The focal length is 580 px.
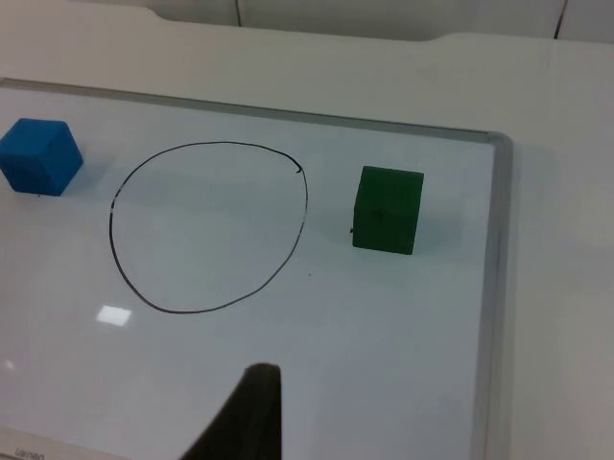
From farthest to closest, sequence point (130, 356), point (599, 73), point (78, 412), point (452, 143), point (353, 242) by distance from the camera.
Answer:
point (599, 73), point (452, 143), point (353, 242), point (130, 356), point (78, 412)

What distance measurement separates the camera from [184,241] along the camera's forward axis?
0.500m

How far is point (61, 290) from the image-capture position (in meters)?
0.474

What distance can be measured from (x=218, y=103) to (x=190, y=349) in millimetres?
304

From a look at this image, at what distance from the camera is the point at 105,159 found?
1.895ft

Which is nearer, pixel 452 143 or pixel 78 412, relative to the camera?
pixel 78 412

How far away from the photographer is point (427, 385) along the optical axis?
1.313 ft

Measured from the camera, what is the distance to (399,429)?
0.381 m

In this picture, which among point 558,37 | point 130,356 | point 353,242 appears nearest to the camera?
point 130,356

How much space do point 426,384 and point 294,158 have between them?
259mm

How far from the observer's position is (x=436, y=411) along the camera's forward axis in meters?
0.388

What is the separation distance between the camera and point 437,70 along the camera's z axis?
648 mm

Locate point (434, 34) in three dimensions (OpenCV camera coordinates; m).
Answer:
(0.158, -0.262, 0.728)

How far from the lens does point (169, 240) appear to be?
0.503 meters

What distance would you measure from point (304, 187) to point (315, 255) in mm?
82

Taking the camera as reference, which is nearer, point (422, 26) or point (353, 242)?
point (353, 242)

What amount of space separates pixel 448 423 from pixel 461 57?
438 millimetres

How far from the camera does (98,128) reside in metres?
0.611

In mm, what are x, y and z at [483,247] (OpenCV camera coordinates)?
(144, 1, 477)

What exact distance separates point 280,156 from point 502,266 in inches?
9.09

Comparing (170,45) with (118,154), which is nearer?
(118,154)

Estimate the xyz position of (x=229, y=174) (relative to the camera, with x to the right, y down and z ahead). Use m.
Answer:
(-0.072, -0.068, 0.552)

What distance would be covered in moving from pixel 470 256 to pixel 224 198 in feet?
0.727
